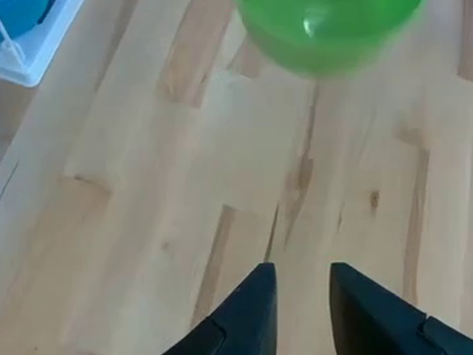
> Hooking the green bowl located at (321,24) and towing it leftward across the picture would take it which way, away from the centre or toward the centre?
toward the centre
> To group a napkin with the green bowl located at (321,24), which side of the photo, right or left, should it be placed on?
right
